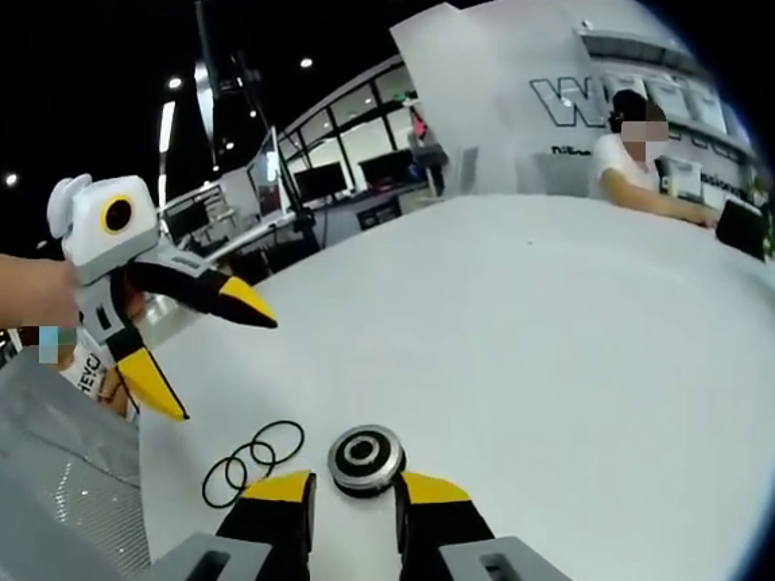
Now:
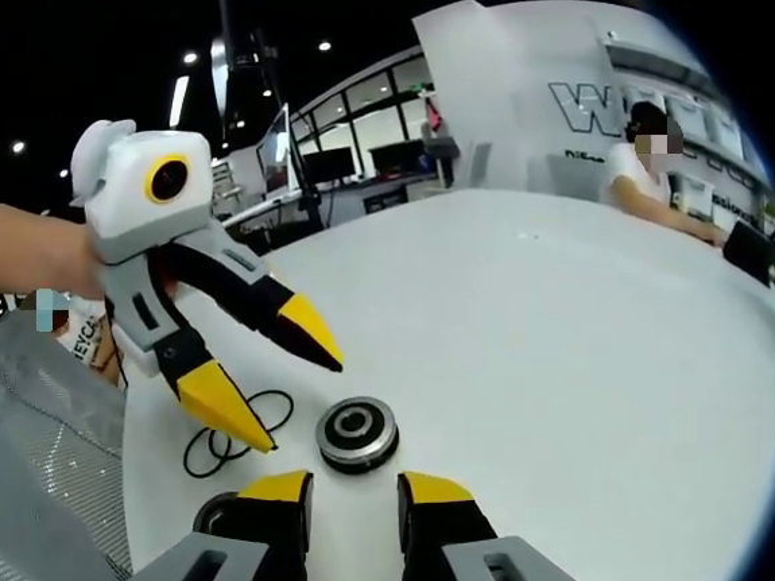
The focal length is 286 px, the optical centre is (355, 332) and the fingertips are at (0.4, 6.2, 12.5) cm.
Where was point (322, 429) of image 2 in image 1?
[333, 457]
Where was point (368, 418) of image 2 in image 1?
[375, 446]
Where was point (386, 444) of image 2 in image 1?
[393, 469]
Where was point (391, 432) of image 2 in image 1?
[397, 457]
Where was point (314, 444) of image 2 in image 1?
[326, 471]
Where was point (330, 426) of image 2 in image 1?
[340, 455]
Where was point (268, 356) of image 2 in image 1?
[276, 385]
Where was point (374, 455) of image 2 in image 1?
[382, 480]
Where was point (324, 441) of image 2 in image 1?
[335, 469]
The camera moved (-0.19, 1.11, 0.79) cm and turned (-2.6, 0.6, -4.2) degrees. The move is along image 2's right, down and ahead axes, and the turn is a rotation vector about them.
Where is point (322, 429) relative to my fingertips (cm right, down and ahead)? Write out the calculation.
In image 1: (333, 457)
Lens distortion: too large to triangulate
Depth ≈ 14.5 cm
Right of the camera ≈ -1.7 cm
Down from the camera ≈ 5.2 cm
Offset = (right, down, depth) − fingertips = (-1.7, 5.2, 14.5) − (0.4, 6.2, 12.5) = (-2.1, -1.0, 2.0) cm
Between the fingers? no
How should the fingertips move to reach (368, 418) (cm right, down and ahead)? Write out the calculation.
In image 1: (375, 446)
Lens distortion: too large to triangulate
Depth ≈ 14.1 cm
Right of the camera ≈ 0.7 cm
Down from the camera ≈ 4.4 cm
Offset = (right, down, depth) − fingertips = (0.7, 4.4, 14.1) − (0.4, 6.2, 12.5) = (0.3, -1.8, 1.6) cm
Between the fingers? no
